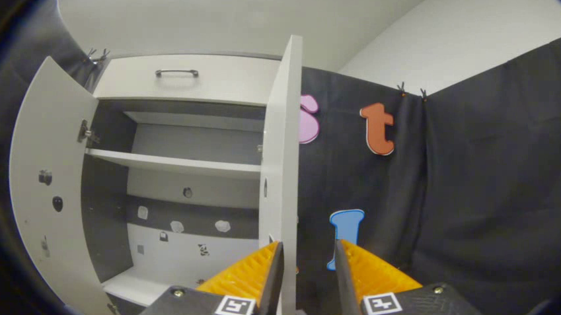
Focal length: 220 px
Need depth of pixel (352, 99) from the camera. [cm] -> It's 91.6 centimetres away.
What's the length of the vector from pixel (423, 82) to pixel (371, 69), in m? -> Approximately 1.008 metres.
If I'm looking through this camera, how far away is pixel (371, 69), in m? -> I'd say 2.198 metres.
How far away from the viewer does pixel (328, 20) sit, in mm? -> Approximately 2013 millimetres.
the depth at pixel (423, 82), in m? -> Estimated at 1.343 metres.
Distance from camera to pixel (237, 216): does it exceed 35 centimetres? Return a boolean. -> true
